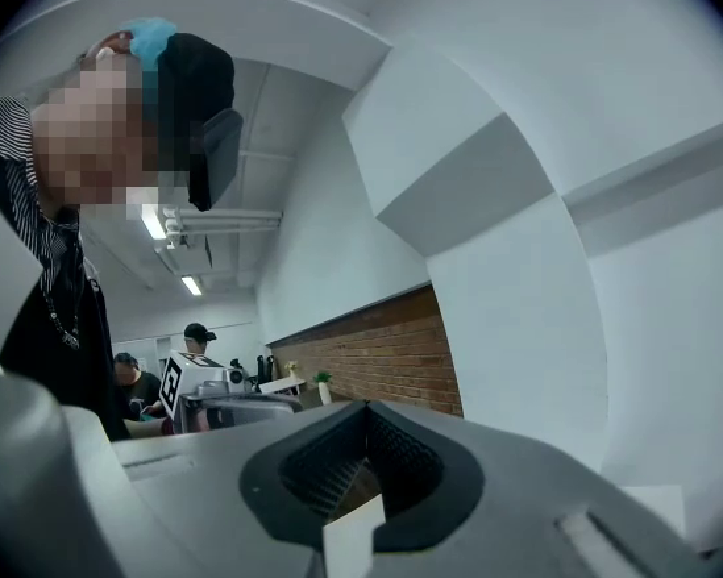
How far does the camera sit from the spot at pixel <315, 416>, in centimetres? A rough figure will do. 8 centimetres
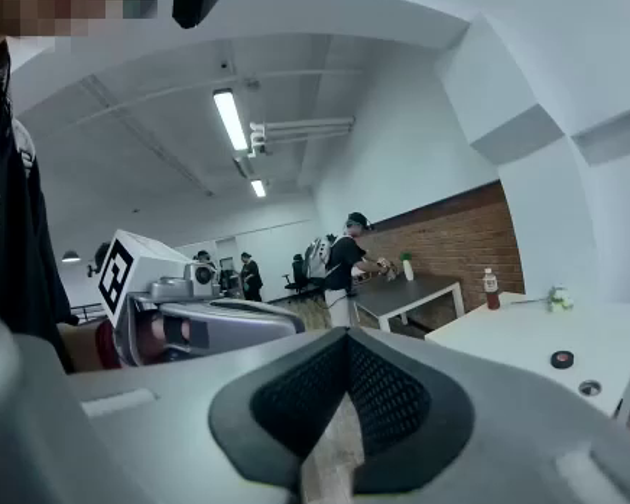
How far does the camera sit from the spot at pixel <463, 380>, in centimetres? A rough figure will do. 5 centimetres
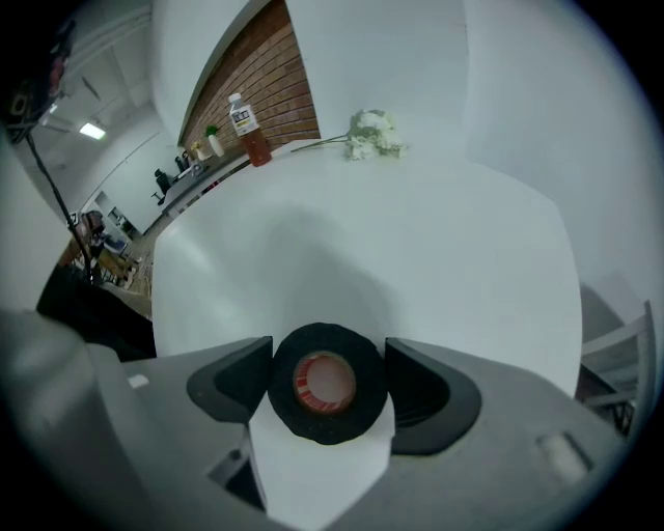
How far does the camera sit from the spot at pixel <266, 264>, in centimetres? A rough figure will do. 18 centimetres
